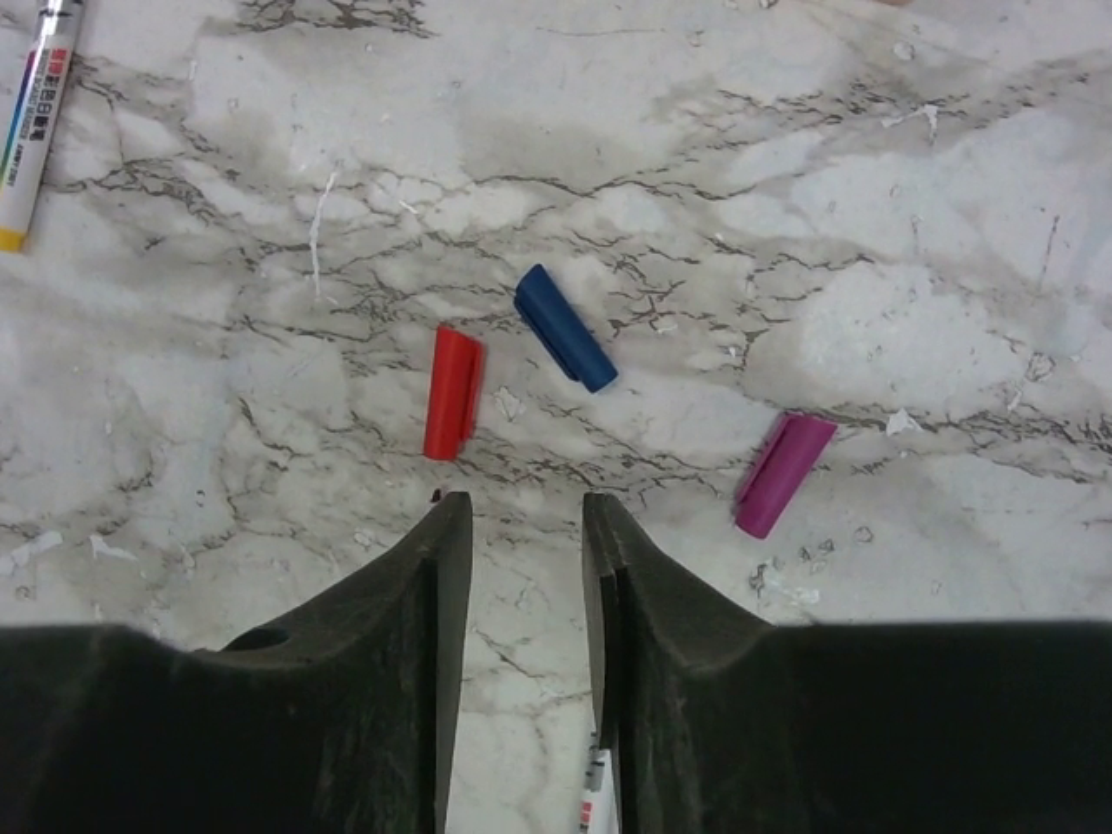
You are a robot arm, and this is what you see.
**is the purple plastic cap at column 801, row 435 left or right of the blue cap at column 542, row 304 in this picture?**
Right.

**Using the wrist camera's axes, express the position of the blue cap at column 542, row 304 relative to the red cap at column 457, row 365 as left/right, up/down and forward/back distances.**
2.7 centimeters to the right, 1.8 centimeters up, 0.6 centimeters back.

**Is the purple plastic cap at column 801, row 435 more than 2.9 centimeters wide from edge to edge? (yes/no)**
No.

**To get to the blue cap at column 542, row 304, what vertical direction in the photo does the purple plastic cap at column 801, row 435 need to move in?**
Up.

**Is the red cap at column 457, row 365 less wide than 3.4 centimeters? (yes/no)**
Yes.

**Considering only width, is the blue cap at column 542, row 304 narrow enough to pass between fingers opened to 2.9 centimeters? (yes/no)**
Yes.

